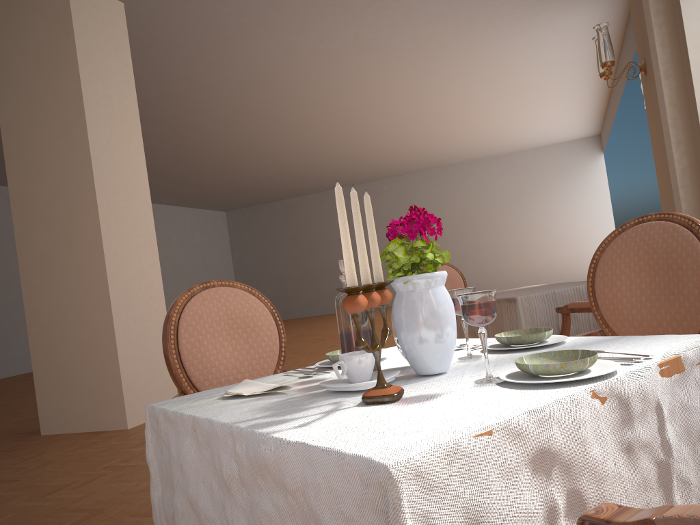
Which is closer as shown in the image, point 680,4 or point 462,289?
point 462,289

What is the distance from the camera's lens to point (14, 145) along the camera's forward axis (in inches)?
197

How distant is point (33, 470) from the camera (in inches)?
148

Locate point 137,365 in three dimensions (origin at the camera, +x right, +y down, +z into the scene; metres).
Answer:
(-1.71, 0.77, 4.87)

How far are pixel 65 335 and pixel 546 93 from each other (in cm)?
1014

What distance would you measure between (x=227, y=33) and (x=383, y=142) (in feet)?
23.7

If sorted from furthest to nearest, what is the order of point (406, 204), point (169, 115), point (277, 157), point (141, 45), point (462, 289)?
point (406, 204), point (277, 157), point (169, 115), point (141, 45), point (462, 289)

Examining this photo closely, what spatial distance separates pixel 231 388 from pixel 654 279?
1.17m

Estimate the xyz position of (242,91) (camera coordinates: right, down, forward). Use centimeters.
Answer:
(-164, -271, 924)

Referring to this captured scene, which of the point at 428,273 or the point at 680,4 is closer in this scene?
the point at 428,273

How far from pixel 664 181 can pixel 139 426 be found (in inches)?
162

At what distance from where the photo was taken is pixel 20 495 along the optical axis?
3.23 metres

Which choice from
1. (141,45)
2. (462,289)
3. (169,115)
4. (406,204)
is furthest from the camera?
(406,204)

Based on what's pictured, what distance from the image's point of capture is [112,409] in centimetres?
472

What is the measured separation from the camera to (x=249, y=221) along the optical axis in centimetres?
2083

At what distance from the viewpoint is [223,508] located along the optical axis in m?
0.93

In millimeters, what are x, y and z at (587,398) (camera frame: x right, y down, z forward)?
(305, 165, 779)

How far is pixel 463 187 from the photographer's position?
18282mm

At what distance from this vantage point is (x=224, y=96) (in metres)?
9.30

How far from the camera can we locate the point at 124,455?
3.80 meters

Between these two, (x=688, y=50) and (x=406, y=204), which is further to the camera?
(x=406, y=204)

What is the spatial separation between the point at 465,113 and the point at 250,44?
6090 millimetres

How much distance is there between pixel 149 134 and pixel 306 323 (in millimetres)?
7037
